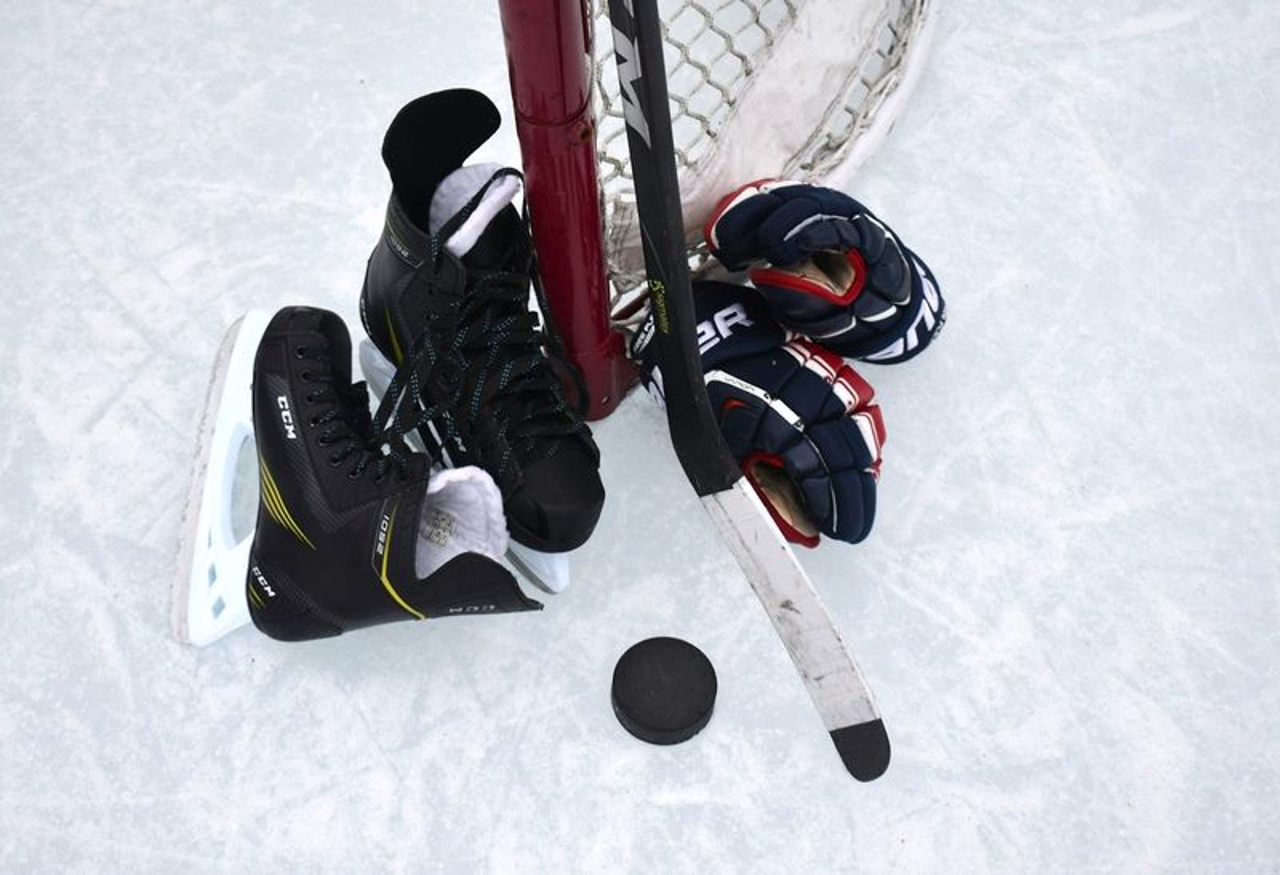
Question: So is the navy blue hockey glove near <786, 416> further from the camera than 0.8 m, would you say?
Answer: Yes.

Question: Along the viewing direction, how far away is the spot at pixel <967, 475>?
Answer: 1.172 m.

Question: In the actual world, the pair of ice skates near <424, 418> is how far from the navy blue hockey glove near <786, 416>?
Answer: 0.246 m.

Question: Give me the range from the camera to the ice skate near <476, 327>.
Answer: 1.068 m.

